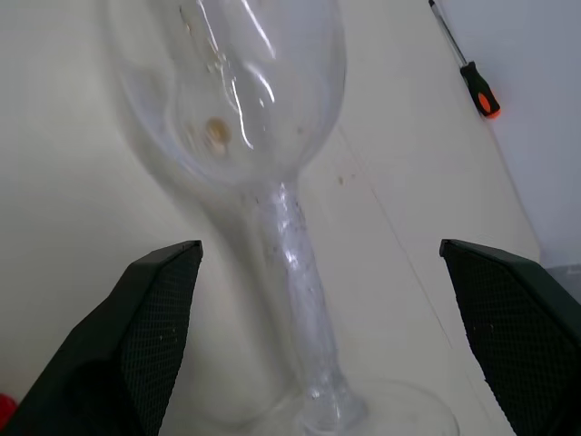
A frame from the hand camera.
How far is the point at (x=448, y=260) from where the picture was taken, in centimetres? 9.6 centimetres
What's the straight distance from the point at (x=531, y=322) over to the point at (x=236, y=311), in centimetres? 9.2 centimetres
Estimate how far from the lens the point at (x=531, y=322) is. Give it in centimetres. 6.5 centimetres
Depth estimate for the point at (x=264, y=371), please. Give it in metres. 0.132 metres
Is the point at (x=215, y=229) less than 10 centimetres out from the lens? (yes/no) no
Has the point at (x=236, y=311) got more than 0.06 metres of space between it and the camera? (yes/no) yes
